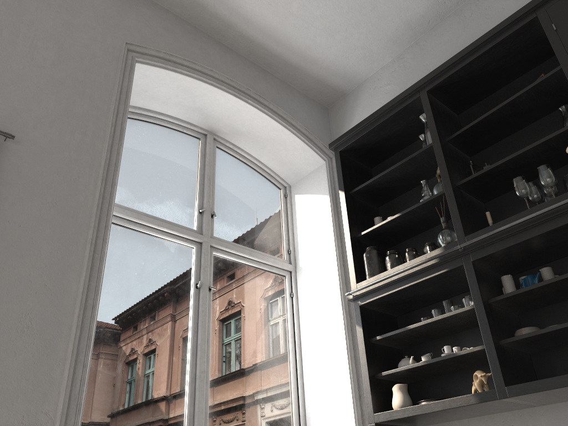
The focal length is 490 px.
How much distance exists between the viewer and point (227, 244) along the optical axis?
12.3ft

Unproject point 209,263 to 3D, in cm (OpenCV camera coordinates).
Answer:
(-54, 34, 361)

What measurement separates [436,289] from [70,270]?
6.71 ft

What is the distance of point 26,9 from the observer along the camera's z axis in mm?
2862

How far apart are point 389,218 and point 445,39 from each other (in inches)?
61.3

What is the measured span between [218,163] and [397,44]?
5.93ft

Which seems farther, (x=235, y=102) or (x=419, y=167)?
(x=235, y=102)

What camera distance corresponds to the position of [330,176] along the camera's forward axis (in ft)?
13.9

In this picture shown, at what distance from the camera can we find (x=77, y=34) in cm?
304

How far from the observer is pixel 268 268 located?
3996mm

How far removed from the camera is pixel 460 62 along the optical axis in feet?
10.2

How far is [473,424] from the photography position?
2770 millimetres

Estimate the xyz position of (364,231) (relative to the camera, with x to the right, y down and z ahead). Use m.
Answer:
(0.56, 0.10, 3.39)

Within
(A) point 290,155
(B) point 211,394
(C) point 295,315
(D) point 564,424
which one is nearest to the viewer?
(D) point 564,424

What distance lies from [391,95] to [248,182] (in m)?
1.42

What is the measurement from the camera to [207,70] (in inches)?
145

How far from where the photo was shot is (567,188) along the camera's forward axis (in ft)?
8.54

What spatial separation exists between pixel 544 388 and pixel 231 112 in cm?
289

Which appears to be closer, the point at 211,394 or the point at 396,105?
the point at 211,394

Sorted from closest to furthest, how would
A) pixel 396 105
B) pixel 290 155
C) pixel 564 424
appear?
1. pixel 564 424
2. pixel 396 105
3. pixel 290 155

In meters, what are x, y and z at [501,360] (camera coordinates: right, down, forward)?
(1.06, 0.70, 2.39)

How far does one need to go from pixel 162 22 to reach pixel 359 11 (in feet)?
4.95
